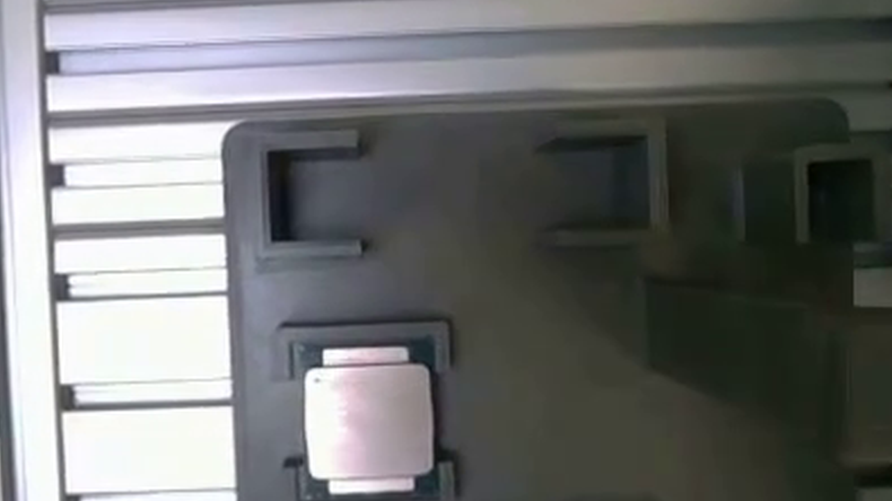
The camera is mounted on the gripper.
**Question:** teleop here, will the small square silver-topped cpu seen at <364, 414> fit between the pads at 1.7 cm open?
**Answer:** No.

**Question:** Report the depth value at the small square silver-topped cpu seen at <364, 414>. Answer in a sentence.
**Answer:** The camera sees the small square silver-topped cpu seen at <364, 414> at a depth of 290 mm.

